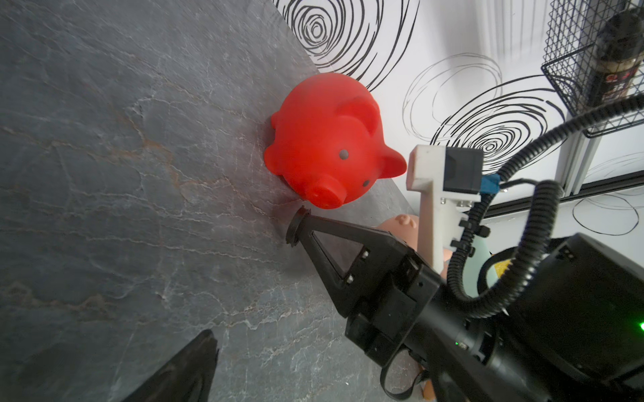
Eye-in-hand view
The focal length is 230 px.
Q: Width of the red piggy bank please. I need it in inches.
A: Approx. 4.3 inches
